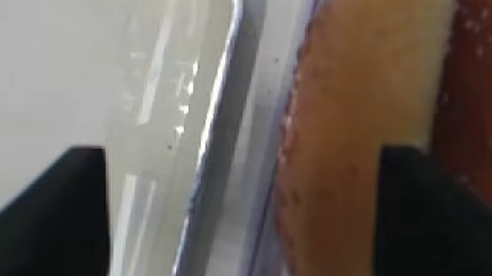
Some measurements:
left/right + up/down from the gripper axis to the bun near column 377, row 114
Right: 1.0 inches, up: 0.2 inches.
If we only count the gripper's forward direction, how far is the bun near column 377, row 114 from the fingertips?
0.7 inches.
